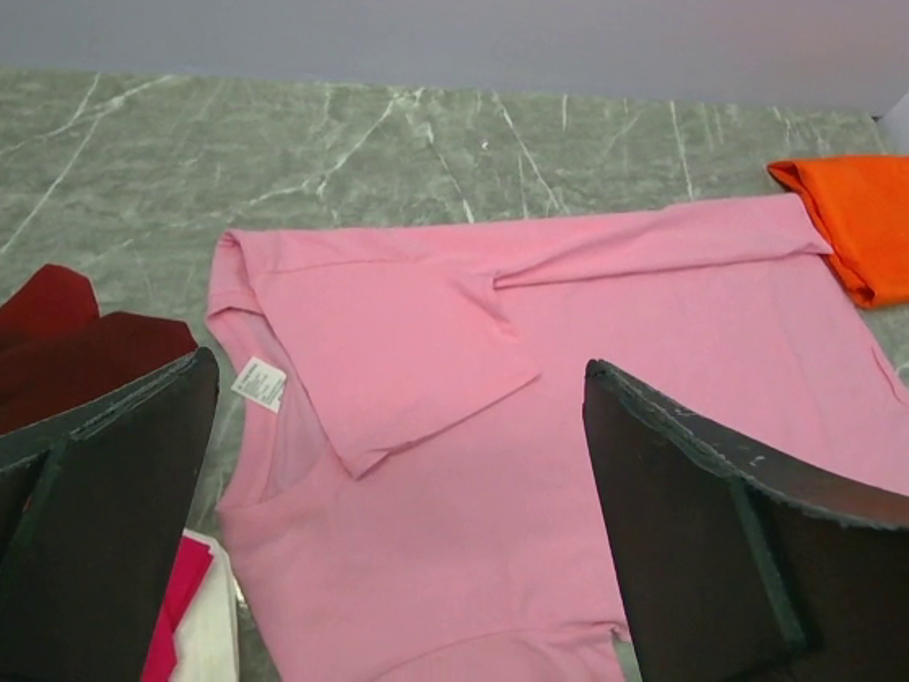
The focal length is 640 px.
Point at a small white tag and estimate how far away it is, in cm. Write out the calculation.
Location: (260, 381)
Edges: (241, 372), (281, 393)
Size in the image = √((281 − 241)² + (393 − 372)²) = 45 px
True size ≈ 3.5 cm
Distance from the camera = focal length × true size / size in the image = 640 × 3.5 / 45 = 49.8 cm
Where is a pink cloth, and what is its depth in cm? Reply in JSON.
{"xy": [410, 515], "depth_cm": 45.3}
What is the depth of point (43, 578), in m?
0.083
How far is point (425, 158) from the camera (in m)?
0.653
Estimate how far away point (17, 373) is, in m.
0.328
